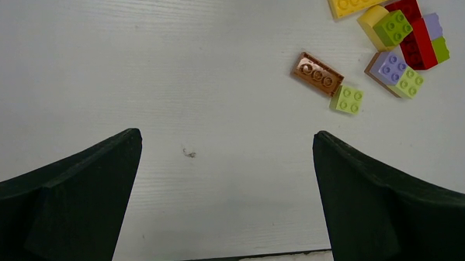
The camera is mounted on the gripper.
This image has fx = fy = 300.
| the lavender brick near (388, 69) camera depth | 371 millimeters |
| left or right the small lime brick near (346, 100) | Right |
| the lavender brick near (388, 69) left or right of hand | Right |
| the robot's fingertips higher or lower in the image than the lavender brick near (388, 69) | Lower |
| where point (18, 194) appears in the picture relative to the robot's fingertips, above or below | Below |
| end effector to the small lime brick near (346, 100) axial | 160 millimeters |
